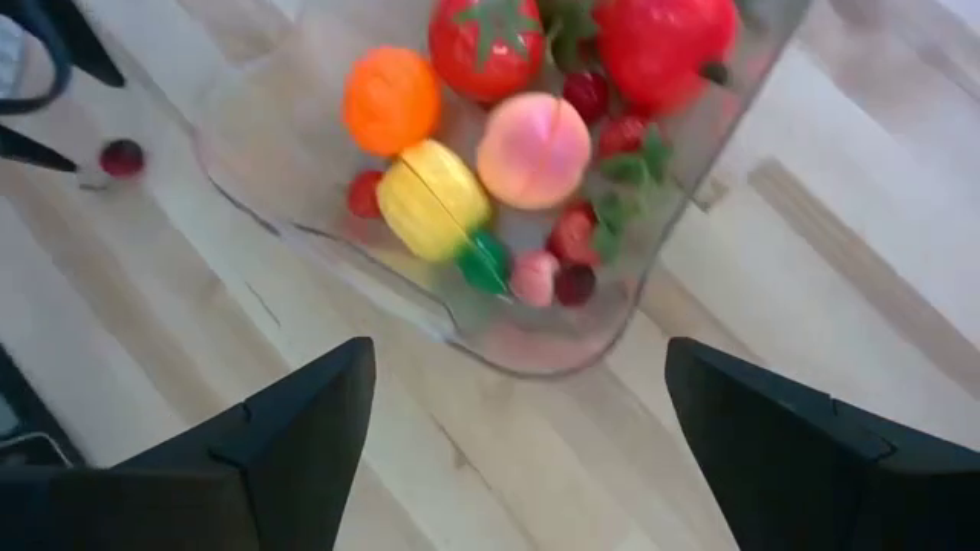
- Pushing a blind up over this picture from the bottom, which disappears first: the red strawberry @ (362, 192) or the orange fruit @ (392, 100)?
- the red strawberry
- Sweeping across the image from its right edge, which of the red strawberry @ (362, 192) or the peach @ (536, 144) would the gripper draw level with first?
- the peach
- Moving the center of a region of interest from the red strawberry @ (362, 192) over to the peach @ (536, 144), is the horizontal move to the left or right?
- right
